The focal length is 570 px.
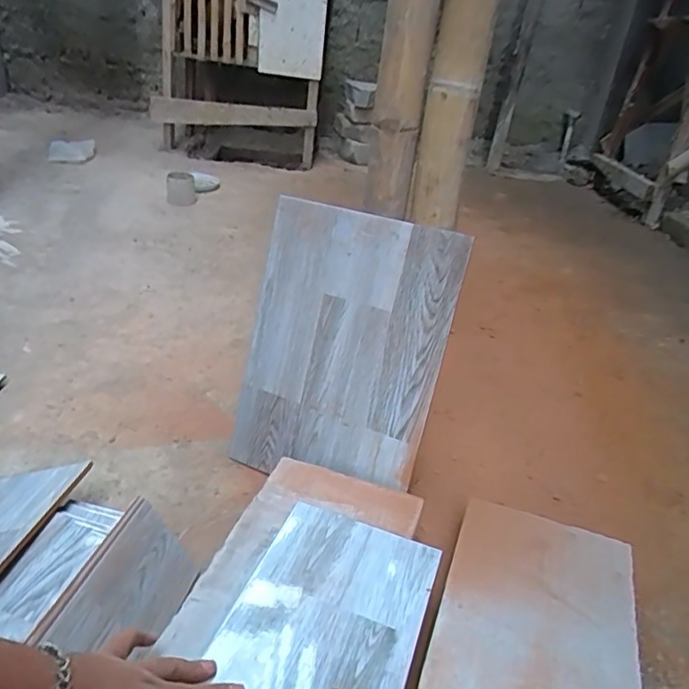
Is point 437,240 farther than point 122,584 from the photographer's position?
Yes

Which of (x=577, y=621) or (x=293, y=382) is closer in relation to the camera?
(x=577, y=621)

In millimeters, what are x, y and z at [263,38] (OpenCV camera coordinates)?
(-318, -1198, 2249)

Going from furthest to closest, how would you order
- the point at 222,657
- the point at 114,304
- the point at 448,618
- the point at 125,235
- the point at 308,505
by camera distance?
the point at 125,235 > the point at 114,304 > the point at 308,505 > the point at 448,618 > the point at 222,657

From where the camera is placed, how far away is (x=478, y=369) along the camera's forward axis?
1.149 m

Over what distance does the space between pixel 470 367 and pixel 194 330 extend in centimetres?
58.5

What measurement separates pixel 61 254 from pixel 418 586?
4.028 ft

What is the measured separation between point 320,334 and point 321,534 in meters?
0.272

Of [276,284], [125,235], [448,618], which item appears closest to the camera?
[448,618]

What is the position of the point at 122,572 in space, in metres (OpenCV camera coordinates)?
(-0.237, 0.243, 0.614)

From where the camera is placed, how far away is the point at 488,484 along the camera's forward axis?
0.898 metres

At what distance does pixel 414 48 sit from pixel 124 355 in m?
0.750

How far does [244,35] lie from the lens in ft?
7.299

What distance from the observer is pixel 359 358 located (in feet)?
2.562

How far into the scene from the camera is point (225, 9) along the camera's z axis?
2.128 meters

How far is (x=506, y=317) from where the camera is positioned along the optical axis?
1406mm

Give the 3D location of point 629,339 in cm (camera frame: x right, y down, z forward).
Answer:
(72.0, -1.2, 144.9)

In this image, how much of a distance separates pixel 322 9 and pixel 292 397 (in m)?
1.808

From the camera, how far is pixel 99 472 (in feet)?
2.720

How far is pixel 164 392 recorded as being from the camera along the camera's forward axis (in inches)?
39.97

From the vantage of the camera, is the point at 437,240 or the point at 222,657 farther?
the point at 437,240

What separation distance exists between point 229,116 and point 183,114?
0.638 ft

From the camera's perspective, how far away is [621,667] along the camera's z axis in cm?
56.5
